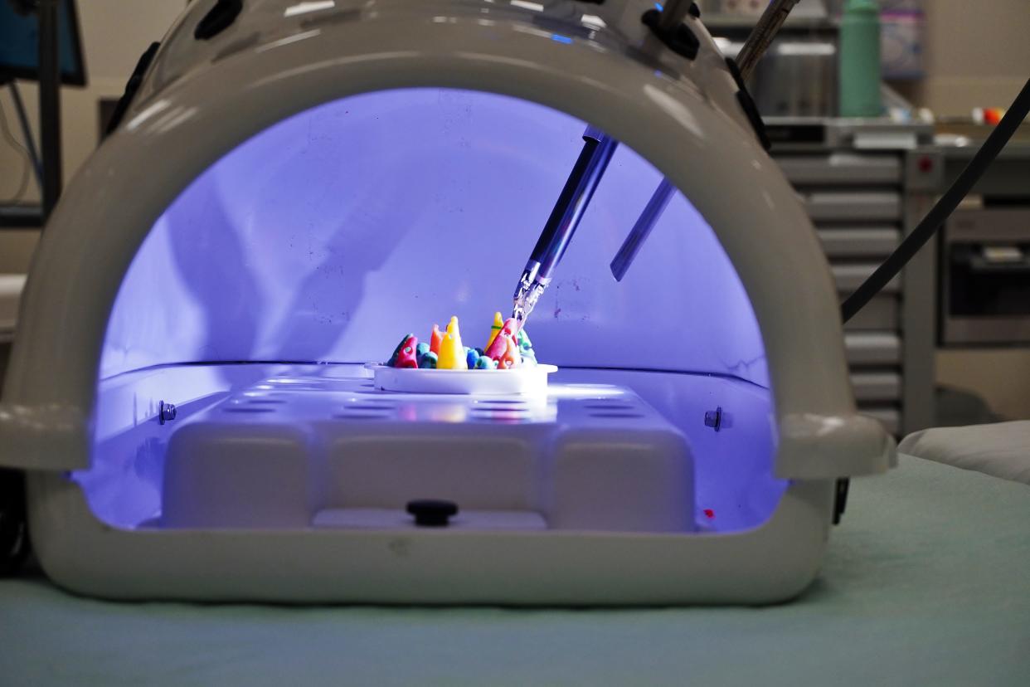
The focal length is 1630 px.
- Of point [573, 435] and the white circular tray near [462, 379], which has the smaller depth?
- point [573, 435]
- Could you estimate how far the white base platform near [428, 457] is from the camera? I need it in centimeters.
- 51.4cm
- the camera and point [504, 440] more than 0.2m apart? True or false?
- true
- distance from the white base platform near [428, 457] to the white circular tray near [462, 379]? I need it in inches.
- 4.0in
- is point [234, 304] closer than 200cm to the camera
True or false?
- true
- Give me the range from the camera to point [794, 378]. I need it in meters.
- 0.483m
